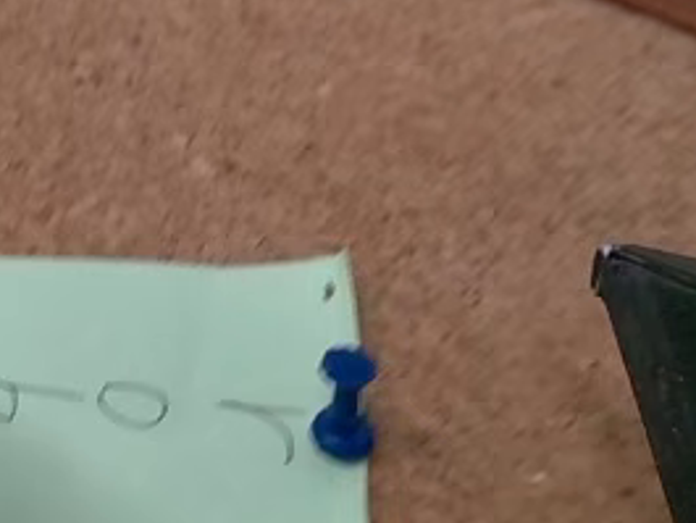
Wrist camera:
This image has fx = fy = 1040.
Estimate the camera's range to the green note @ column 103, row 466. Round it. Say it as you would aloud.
twelve centimetres
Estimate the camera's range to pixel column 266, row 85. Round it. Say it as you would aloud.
seventeen centimetres
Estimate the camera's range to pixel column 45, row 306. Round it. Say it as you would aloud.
fourteen centimetres
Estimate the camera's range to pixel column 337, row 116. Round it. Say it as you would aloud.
seventeen centimetres
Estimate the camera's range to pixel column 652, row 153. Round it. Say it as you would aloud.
seventeen centimetres
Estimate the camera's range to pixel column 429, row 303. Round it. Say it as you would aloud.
fifteen centimetres
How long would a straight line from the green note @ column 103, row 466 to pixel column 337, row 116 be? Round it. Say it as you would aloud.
seven centimetres
